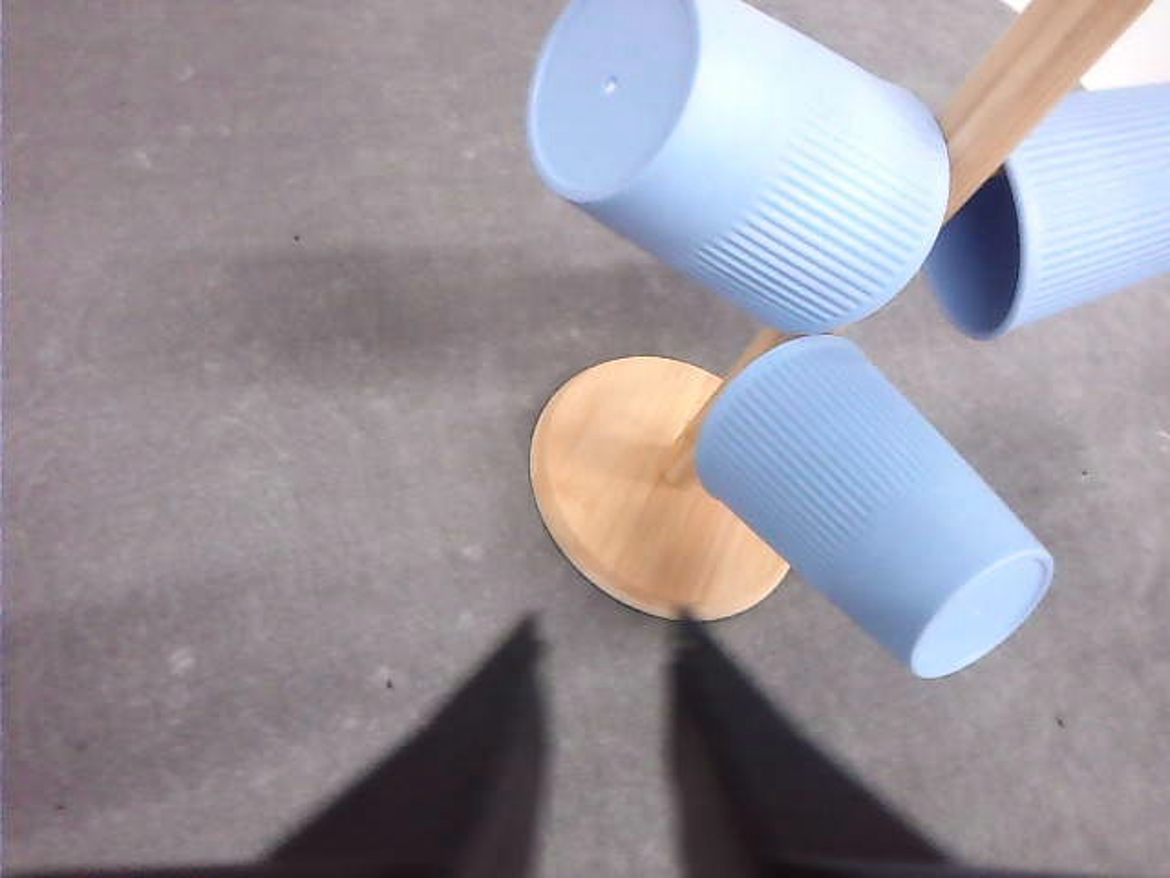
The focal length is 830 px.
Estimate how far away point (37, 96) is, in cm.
44.2
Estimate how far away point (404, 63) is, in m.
0.551
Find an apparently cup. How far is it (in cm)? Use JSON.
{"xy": [741, 150], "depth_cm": 19.9}
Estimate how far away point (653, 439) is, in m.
0.439
